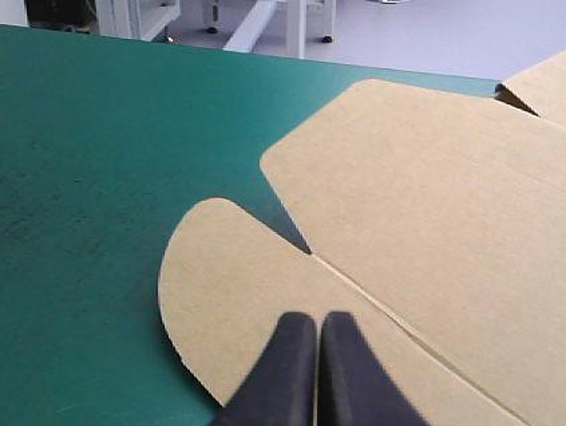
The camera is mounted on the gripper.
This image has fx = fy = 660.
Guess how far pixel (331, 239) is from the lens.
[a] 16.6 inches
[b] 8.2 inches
a
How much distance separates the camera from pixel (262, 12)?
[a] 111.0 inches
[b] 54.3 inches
a
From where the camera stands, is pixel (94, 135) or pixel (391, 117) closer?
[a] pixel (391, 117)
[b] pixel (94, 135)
a
